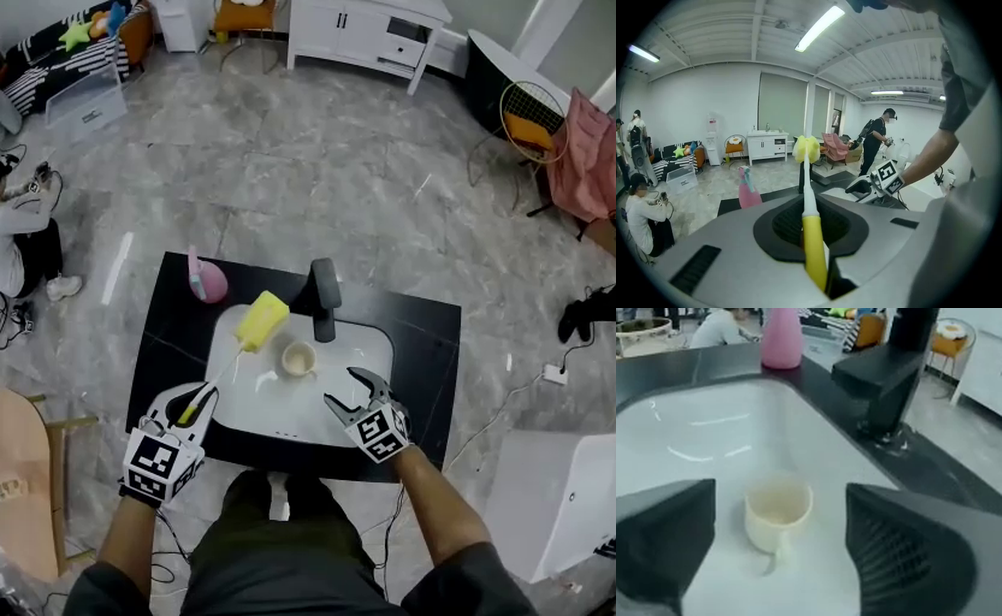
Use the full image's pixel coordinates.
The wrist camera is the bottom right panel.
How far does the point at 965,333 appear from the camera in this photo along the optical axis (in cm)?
164.2

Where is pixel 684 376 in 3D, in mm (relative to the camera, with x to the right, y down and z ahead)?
(-227, -142, 335)

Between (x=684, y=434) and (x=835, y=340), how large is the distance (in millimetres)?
2260

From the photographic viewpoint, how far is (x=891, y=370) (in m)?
0.171

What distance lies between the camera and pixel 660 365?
1.141 feet

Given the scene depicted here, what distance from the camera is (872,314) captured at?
232.7 cm

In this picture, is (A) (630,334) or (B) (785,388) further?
(A) (630,334)

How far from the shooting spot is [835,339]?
84.36 inches

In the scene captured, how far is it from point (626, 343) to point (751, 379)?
74.74 inches

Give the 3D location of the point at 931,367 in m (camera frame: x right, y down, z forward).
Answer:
(1.556, -1.040, 2.359)

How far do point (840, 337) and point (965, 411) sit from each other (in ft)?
4.974

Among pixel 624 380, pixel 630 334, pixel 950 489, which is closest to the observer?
pixel 950 489

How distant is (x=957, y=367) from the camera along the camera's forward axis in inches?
81.36

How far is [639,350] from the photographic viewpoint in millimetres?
1399

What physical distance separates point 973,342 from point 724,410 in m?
2.507

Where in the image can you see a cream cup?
[777,512]

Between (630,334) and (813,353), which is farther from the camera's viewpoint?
(813,353)

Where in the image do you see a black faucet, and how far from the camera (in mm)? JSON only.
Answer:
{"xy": [888, 379], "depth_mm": 163}

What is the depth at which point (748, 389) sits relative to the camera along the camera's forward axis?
35.9 centimetres
